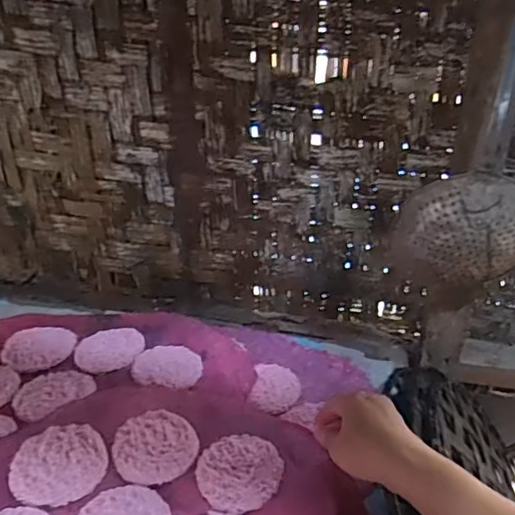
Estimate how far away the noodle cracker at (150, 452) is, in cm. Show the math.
Edges: (111, 448), (199, 447)
True size ~ 8.6 cm
Size in the image = sqrt((199 - 111)**2 + (448 - 447)**2) = 88 px
Focal length ~ 550 px
Distance = focal length * true size / size in the image = 550 * 8.6 / 88 = 53.8 cm
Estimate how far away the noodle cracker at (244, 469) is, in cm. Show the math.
Edges: (194, 474), (283, 474)
True size ~ 8.4 cm
Size in the image = 283 - 194 = 89 px
Distance = focal length * true size / size in the image = 550 * 8.4 / 89 = 51.9 cm
